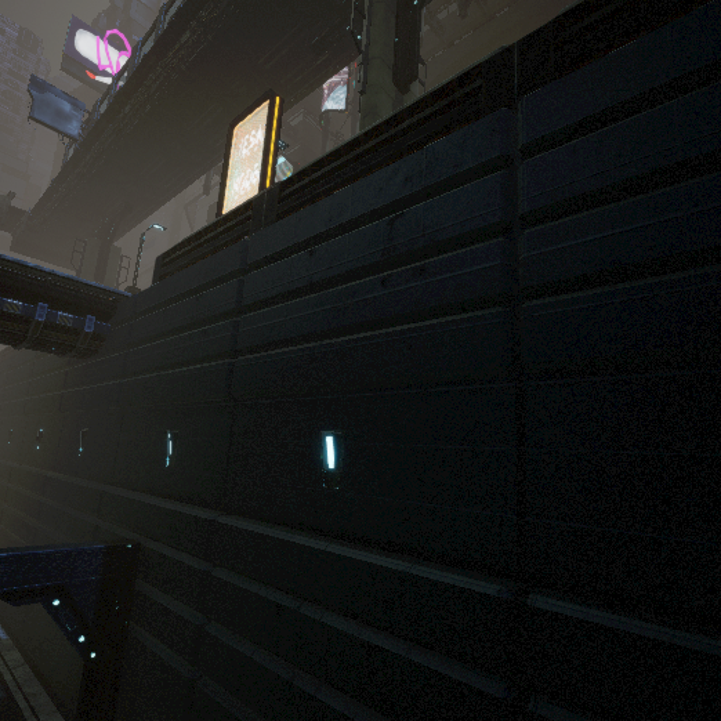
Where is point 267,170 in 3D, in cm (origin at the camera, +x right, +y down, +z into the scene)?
(-278, -564, 1322)

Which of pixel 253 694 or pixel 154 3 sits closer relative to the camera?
pixel 253 694

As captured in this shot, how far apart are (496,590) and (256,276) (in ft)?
23.5

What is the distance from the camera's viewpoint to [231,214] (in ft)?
37.8

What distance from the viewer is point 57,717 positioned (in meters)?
11.3

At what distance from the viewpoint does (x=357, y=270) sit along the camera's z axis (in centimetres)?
725

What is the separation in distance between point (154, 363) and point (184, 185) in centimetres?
2133

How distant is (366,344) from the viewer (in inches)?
264

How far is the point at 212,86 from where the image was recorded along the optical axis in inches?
788

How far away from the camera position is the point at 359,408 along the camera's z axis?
682 centimetres

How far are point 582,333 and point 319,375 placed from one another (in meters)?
3.99

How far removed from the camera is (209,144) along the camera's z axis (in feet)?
77.8

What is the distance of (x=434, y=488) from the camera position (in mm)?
5681

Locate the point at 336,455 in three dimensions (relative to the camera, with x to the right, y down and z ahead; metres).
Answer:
(-0.38, 1.47, 6.79)

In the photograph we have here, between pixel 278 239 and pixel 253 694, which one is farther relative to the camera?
pixel 278 239

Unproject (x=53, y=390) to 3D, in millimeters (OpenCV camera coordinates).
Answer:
(-12923, 1258, 18228)

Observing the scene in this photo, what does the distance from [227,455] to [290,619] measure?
3.54m

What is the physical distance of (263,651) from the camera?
702cm

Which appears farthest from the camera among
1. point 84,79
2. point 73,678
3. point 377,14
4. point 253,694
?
point 84,79

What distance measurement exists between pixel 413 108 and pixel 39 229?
3775 centimetres

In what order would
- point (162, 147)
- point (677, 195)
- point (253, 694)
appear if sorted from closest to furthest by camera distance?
point (677, 195)
point (253, 694)
point (162, 147)

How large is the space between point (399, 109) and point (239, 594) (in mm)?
9221

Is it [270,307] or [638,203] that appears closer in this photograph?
[638,203]
